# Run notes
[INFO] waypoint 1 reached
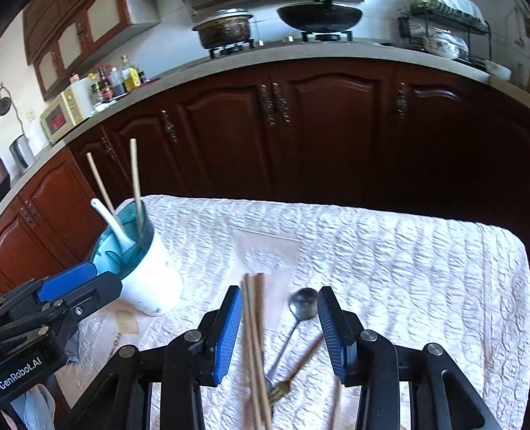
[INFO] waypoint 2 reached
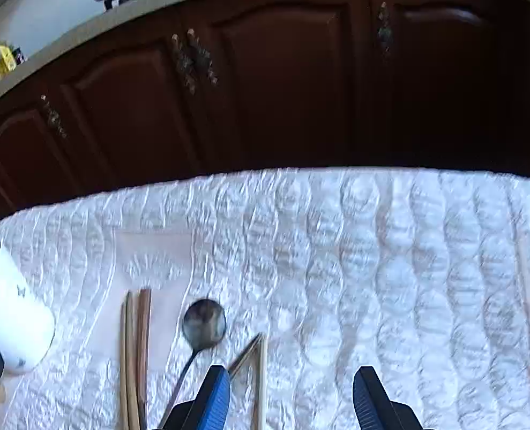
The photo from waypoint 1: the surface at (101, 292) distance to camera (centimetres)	10.7
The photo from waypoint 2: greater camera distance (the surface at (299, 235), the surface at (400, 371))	surface at (299, 235)
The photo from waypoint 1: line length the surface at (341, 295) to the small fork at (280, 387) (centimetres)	14.1
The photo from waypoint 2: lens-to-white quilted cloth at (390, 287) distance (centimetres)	23.5
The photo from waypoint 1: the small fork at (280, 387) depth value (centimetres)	19.8
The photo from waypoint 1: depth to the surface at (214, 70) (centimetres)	61.6
